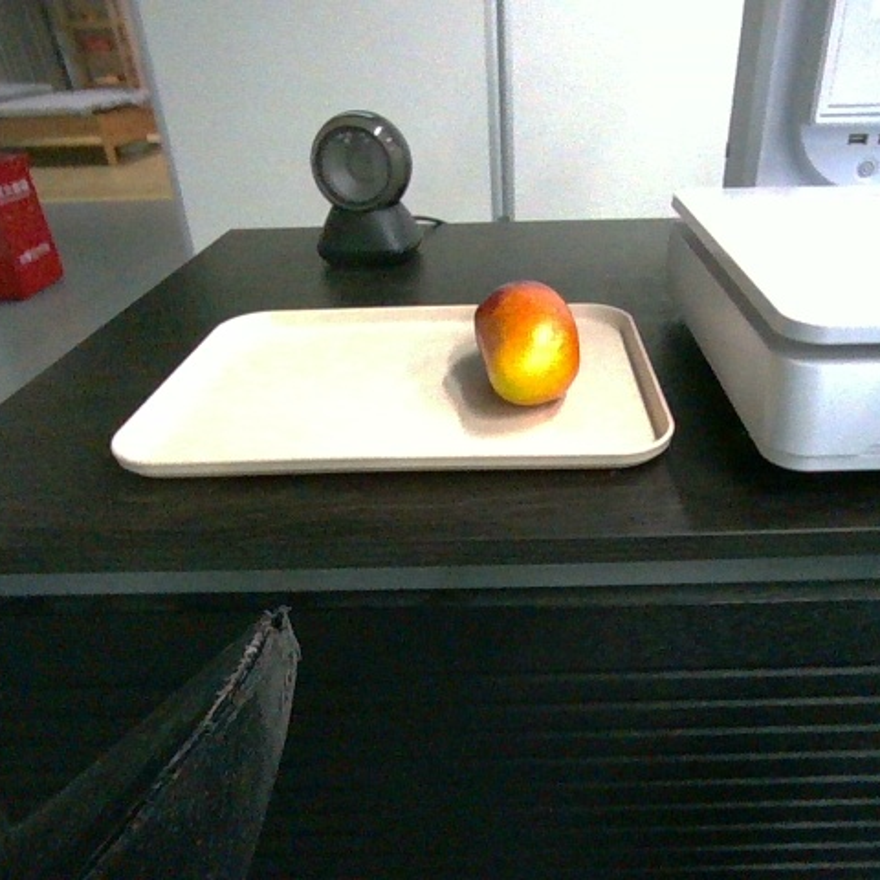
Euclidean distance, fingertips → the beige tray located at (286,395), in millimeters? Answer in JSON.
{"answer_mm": 403}
